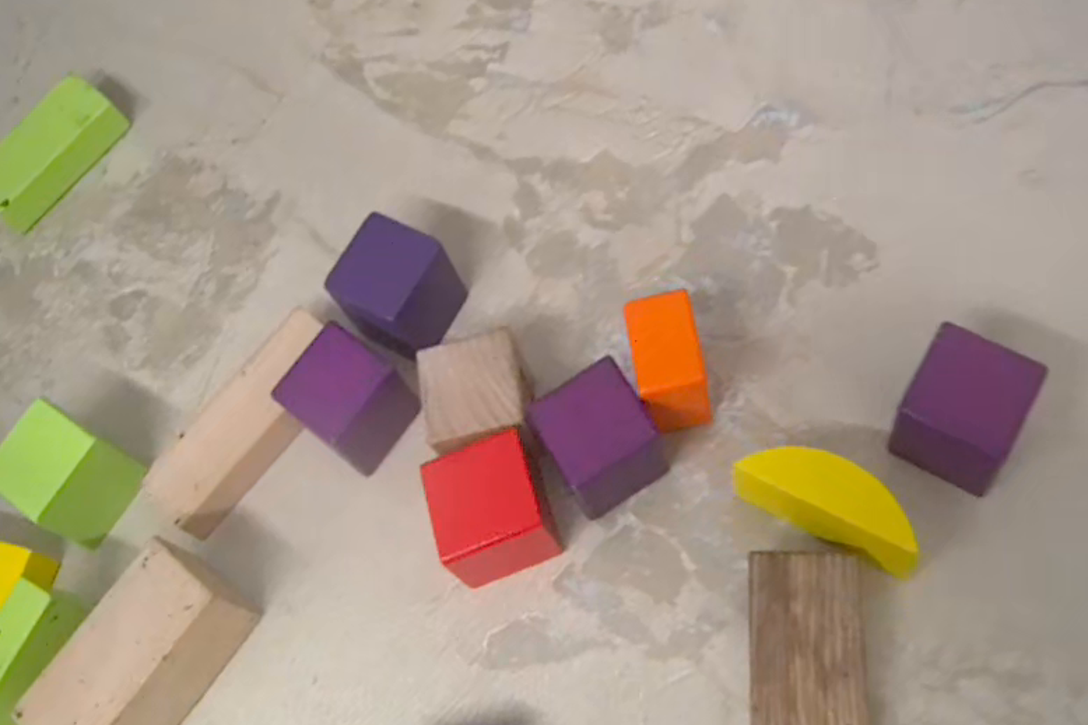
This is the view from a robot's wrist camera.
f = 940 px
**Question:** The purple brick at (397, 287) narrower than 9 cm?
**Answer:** Yes

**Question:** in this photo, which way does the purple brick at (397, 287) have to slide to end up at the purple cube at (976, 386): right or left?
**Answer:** right

